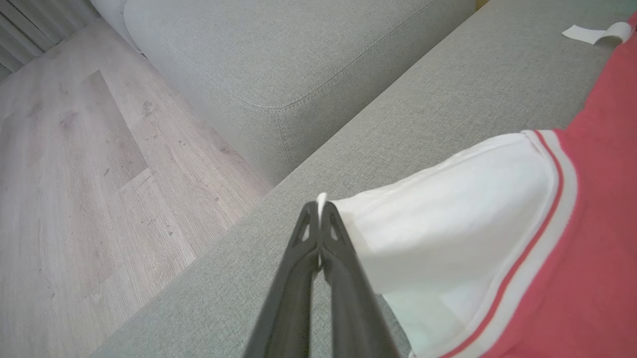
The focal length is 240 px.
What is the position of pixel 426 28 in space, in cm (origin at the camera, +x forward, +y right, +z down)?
(41.6, 18.9, -28.2)

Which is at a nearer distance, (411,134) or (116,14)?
(411,134)

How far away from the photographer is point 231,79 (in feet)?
1.320

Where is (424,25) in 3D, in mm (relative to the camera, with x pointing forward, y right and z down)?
(413, 183, -286)

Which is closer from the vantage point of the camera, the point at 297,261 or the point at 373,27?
the point at 297,261

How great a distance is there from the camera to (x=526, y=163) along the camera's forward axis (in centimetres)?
12.6

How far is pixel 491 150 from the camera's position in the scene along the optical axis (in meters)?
0.139

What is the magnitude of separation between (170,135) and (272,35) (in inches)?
27.58

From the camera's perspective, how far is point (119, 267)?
663 mm

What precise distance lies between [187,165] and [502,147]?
2.837ft

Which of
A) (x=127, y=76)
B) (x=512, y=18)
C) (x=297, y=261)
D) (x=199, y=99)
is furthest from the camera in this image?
(x=127, y=76)

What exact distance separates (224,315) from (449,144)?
8.91 inches

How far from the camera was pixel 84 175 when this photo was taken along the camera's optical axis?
35.99 inches

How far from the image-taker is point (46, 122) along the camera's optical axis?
4.069 feet

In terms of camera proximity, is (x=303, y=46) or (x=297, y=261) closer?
(x=297, y=261)

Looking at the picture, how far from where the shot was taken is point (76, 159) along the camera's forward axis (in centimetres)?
98.3

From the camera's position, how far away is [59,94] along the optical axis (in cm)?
138.7

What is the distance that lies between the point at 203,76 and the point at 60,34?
2.863 metres

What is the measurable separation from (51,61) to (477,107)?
9.538 ft

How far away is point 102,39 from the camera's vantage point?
5.677ft

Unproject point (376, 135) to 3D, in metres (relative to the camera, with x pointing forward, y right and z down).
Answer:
(0.238, 0.057, -0.053)

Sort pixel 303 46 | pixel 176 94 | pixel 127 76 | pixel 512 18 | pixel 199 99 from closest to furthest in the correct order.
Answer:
pixel 512 18
pixel 303 46
pixel 199 99
pixel 176 94
pixel 127 76

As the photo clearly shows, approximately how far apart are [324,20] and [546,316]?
0.461 metres
